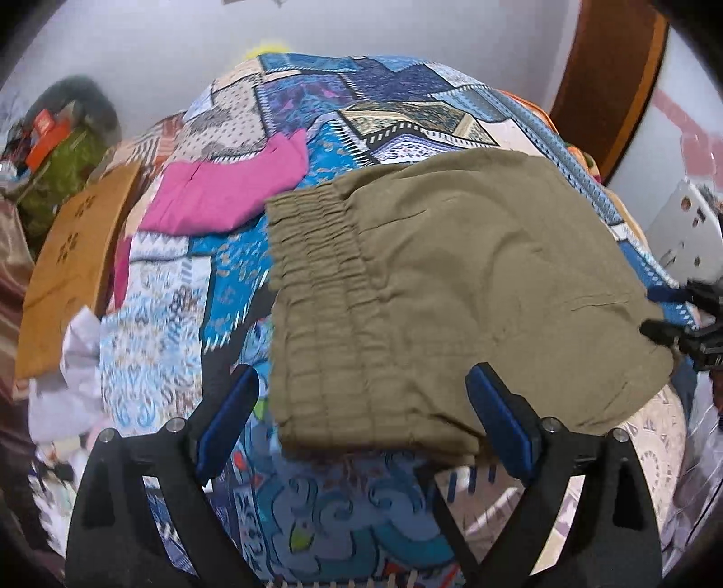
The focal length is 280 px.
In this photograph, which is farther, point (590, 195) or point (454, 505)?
point (590, 195)

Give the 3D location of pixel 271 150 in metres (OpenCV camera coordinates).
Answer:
(-0.129, -0.198, 0.340)

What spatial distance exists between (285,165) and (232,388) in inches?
11.35

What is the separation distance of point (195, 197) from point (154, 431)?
285mm

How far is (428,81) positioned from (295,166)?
0.415m

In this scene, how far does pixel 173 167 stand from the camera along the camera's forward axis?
13.76 inches

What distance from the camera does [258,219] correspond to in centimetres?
30.5

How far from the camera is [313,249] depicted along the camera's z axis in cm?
14.4

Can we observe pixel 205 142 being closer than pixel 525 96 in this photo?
Yes

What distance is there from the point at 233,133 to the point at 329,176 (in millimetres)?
299

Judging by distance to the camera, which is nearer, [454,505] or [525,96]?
[454,505]

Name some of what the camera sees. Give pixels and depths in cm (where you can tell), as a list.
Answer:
- wooden door (610, 82)
- olive pants (452, 294): 13.2 cm
- patchwork bedspread (158, 317): 21.3 cm
- folded pink garment (226, 190): 32.0 cm
- brown perforated board (72, 263)

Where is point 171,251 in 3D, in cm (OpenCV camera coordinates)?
(-22.8, -4.7, 27.1)

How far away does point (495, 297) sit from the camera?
13.5cm

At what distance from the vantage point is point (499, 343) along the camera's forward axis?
0.402 feet

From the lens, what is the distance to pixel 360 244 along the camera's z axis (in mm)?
144

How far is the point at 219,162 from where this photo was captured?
380 mm

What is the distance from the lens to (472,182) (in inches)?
7.45
